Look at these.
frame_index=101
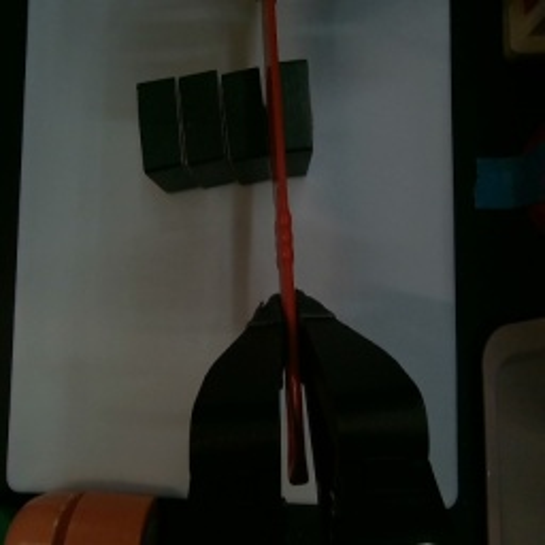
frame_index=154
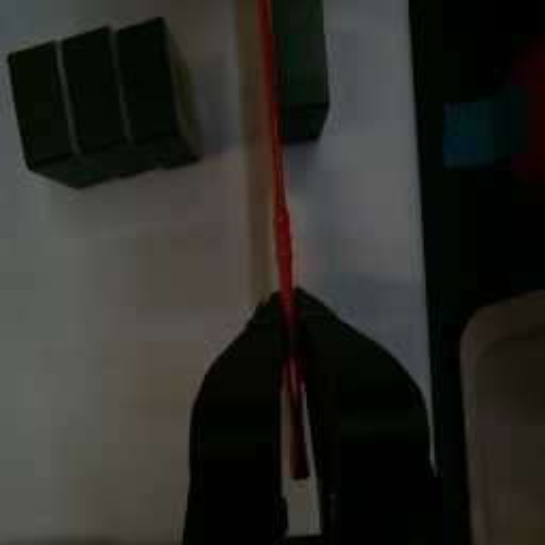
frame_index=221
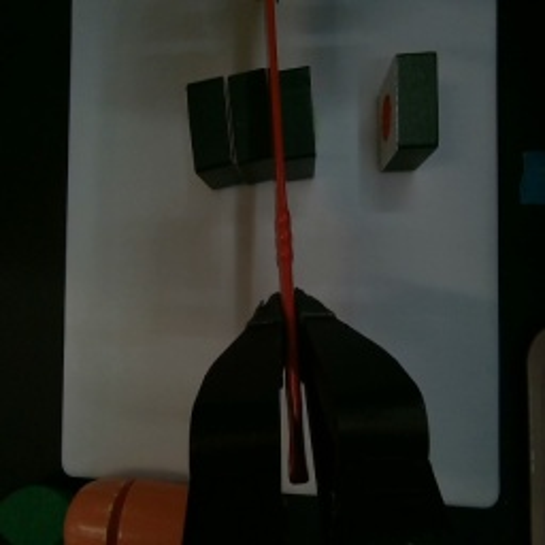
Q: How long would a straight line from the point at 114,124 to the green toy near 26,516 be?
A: about 19.3 cm
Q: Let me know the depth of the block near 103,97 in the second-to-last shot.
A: about 12.7 cm
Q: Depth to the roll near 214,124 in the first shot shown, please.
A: about 16.6 cm
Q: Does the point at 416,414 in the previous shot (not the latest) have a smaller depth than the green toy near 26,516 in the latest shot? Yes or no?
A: yes
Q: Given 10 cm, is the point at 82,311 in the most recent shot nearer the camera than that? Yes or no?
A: no
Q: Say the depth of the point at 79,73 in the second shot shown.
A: about 12.7 cm
